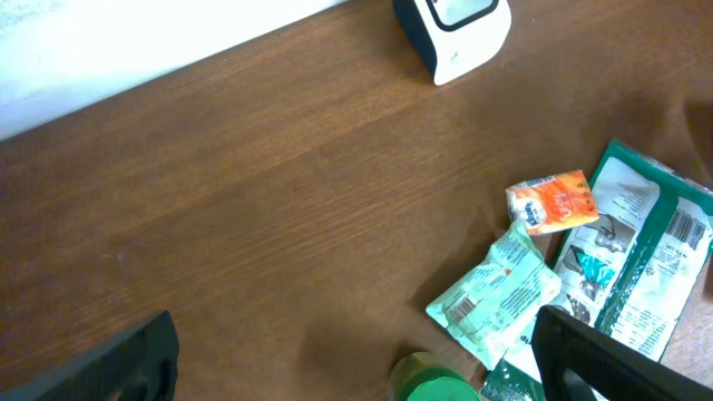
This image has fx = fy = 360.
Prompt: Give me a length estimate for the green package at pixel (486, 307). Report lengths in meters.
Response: 0.112 m

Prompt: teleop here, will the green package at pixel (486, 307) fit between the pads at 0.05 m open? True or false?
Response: False

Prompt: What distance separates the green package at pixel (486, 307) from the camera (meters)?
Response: 0.340 m

